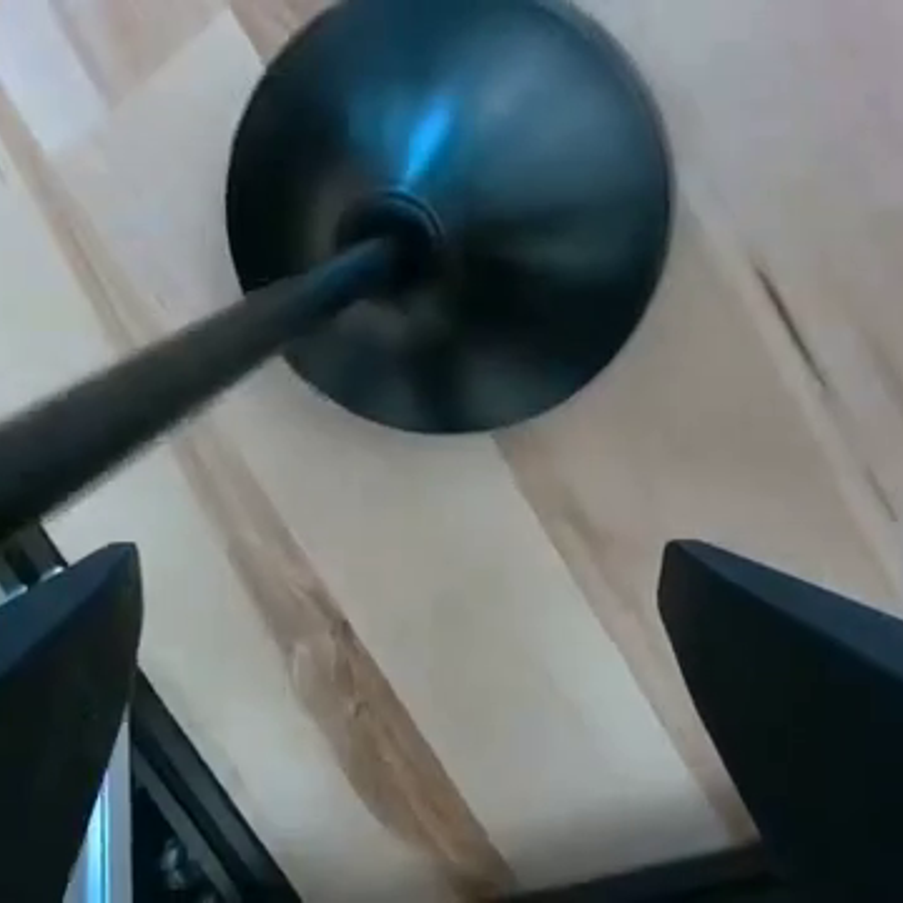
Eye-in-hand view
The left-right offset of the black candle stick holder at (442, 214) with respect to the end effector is 0.4 centimetres to the right.
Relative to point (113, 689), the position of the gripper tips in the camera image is higher.
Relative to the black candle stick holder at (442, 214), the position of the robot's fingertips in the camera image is lower.
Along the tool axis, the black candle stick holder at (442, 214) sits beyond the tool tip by 2.7 centimetres.
